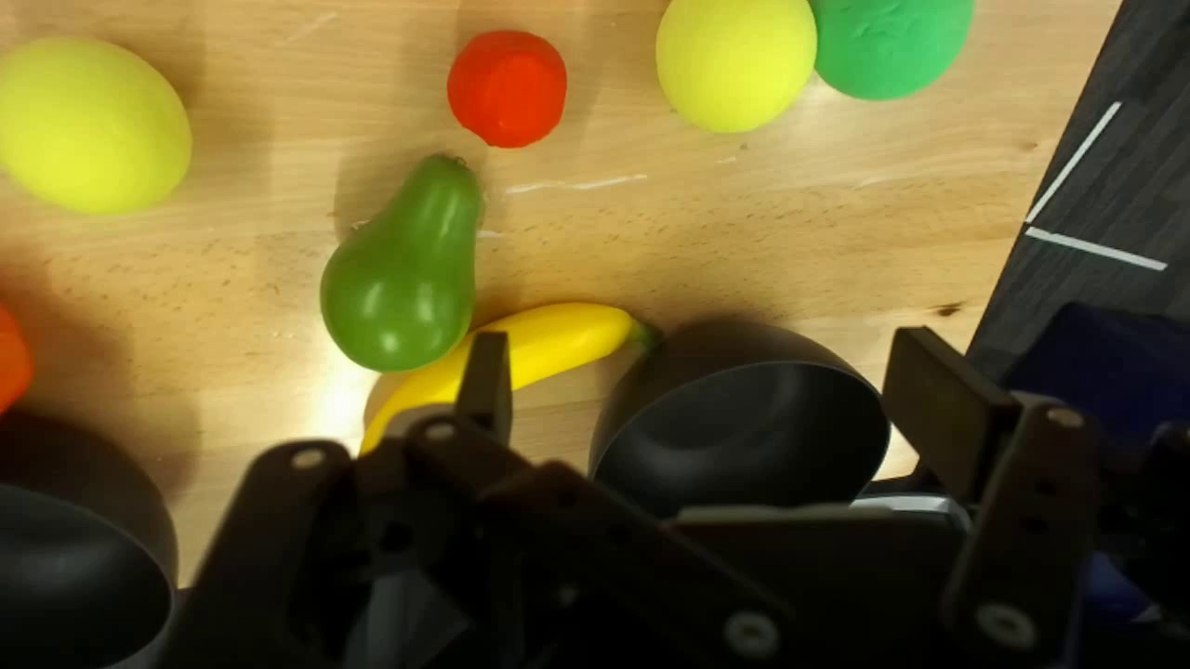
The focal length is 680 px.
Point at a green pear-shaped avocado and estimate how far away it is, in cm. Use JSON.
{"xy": [398, 275], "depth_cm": 27.0}
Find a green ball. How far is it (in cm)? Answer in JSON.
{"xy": [890, 40], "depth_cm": 25.1}
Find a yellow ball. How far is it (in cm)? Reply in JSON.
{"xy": [93, 114], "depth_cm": 22.1}
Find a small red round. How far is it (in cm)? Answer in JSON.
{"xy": [506, 85], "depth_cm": 25.1}
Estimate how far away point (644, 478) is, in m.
0.422
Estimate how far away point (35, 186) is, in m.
0.229
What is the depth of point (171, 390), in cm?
33.9
